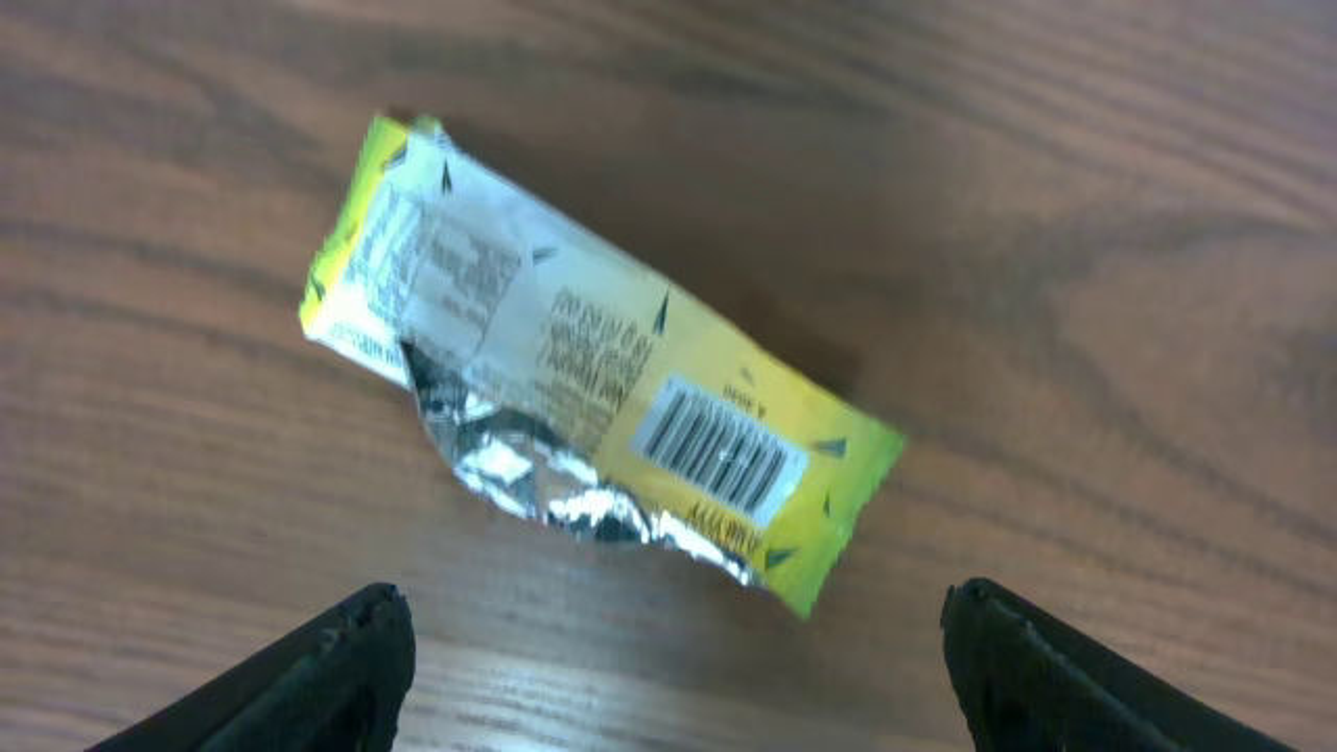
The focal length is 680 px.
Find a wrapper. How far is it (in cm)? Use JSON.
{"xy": [596, 427], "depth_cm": 13.2}
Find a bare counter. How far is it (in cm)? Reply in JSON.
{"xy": [1087, 189], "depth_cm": 17.0}
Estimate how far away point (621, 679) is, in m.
0.158
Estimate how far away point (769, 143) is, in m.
0.164
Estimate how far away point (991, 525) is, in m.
0.166
